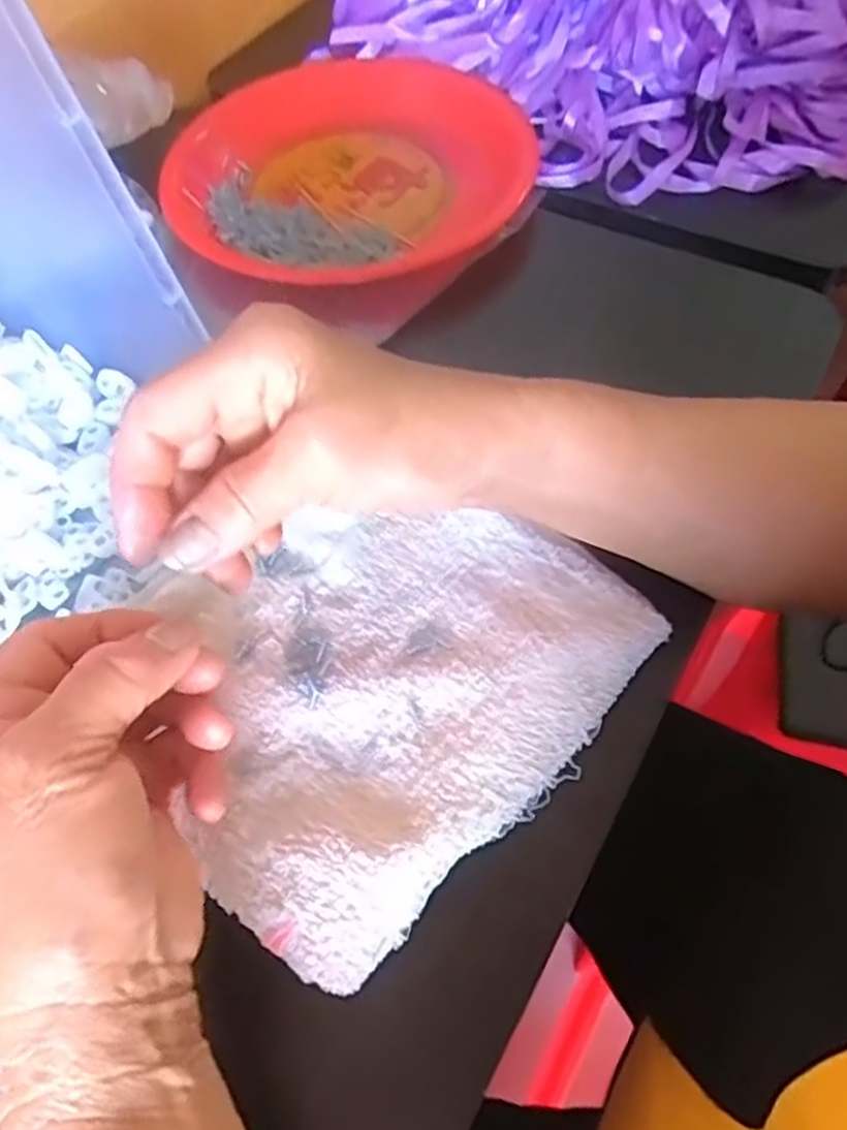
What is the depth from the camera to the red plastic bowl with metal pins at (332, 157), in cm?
50.6
